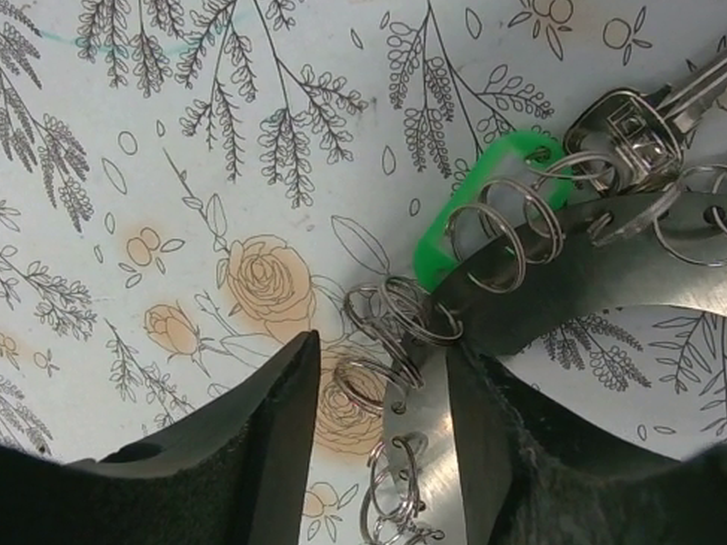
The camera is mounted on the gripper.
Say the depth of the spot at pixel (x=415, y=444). Around 17.2 centimeters.
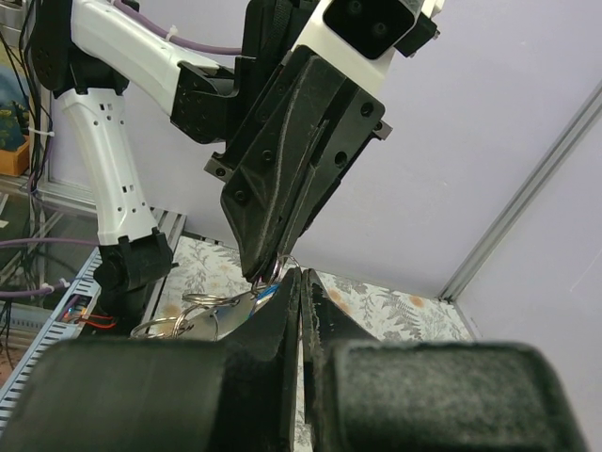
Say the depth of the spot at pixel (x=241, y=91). Around 29.7 centimeters.
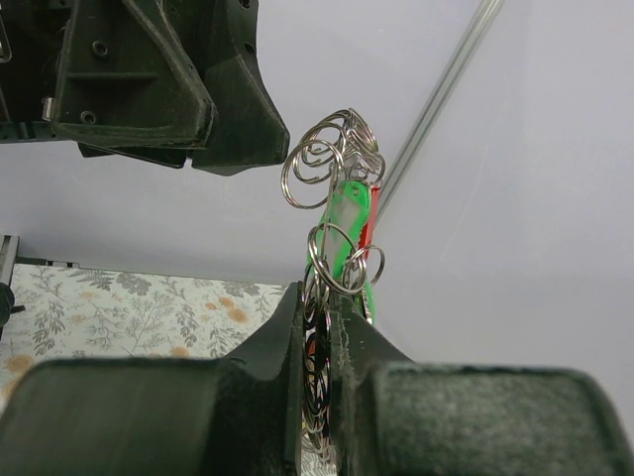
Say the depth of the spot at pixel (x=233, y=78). Around 18.0 centimeters.
